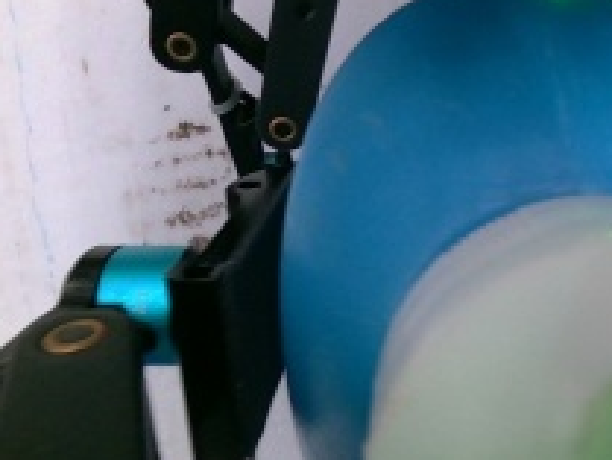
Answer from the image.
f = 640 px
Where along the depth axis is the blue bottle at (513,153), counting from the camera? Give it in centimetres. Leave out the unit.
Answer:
7.4
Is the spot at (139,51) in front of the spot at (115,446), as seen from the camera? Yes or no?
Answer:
no
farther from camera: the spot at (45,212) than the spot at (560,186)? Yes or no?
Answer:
yes
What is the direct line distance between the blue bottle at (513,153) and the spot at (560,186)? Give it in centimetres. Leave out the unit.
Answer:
0.7
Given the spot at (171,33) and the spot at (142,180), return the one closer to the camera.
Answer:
spot at (171,33)
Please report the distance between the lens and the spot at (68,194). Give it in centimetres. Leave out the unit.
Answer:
27.6
